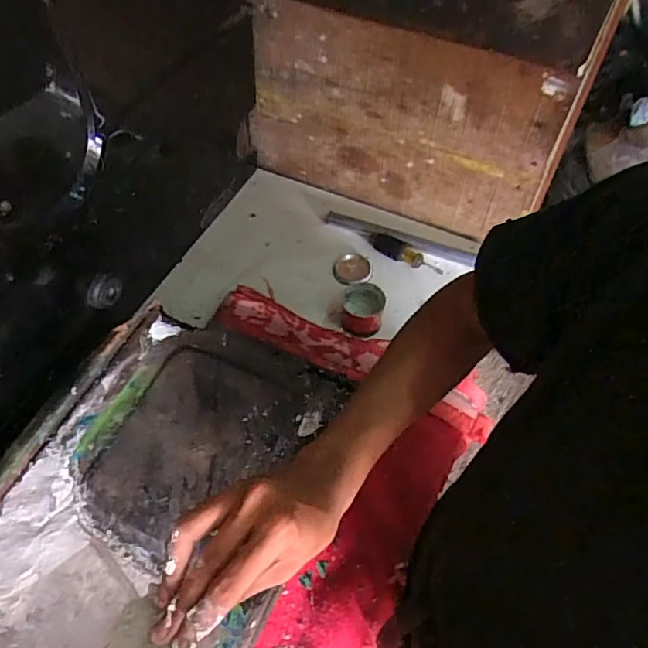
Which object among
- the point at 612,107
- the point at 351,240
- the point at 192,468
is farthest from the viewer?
the point at 612,107

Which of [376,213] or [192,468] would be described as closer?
[192,468]

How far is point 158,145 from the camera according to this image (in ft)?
3.148

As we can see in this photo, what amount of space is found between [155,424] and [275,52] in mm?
641

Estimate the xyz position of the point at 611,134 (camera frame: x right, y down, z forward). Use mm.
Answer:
(814, -538, 1518)

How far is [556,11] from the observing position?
0.691 m

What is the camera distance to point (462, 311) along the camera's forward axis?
48.8cm

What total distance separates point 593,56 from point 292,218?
0.557 m

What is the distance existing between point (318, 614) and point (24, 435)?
0.439 metres

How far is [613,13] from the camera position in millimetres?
680

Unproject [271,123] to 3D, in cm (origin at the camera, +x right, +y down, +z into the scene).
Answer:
(-10.1, -38.3, 102.3)

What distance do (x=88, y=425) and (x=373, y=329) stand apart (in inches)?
17.66

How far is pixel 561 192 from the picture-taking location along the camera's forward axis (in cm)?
157.6

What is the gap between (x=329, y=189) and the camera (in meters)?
1.086

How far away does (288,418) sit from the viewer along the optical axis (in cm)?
74.3

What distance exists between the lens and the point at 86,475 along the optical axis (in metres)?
0.689

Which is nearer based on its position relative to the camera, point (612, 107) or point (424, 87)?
point (424, 87)

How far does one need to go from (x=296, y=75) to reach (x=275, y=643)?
2.795 ft

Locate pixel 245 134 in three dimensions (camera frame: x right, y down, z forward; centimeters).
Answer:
(-15.2, -36.7, 104.1)

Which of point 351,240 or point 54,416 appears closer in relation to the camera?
point 54,416

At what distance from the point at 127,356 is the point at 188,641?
53.0 cm

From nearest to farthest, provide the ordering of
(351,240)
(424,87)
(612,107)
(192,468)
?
1. (192,468)
2. (424,87)
3. (351,240)
4. (612,107)

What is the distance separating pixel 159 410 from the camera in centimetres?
74.5
